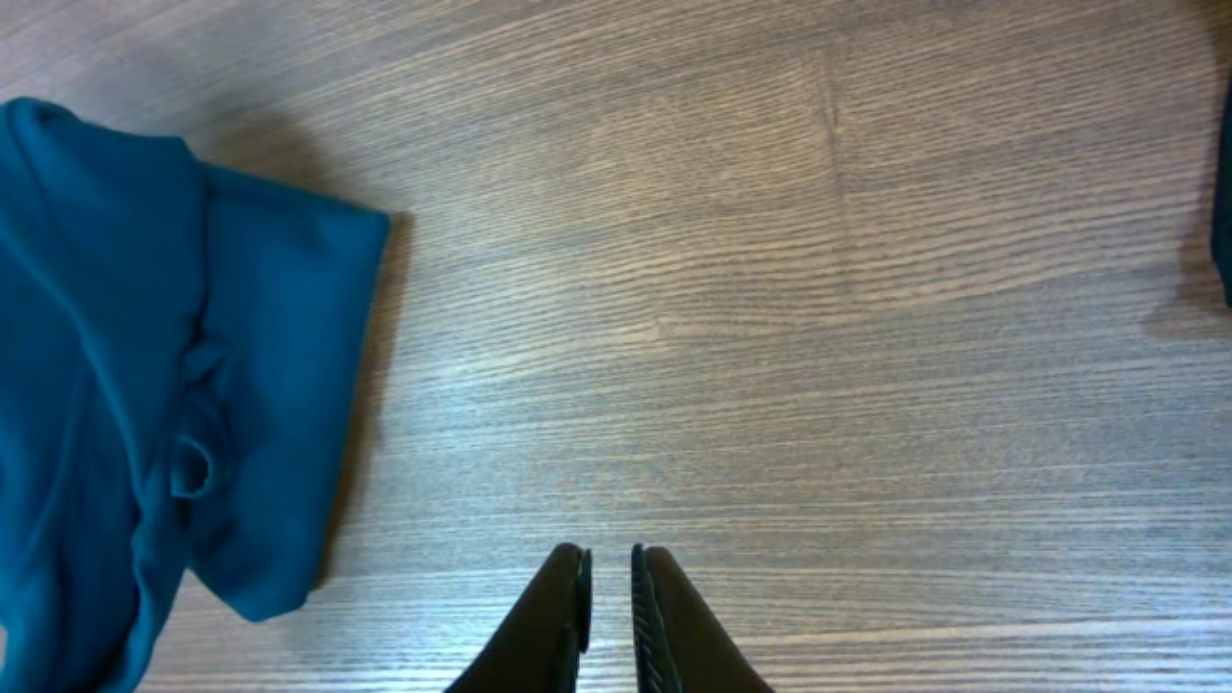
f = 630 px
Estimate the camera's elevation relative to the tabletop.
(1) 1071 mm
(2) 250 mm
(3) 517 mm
2
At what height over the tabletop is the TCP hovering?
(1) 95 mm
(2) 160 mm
2
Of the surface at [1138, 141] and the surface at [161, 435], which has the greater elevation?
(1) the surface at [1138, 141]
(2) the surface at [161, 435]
2
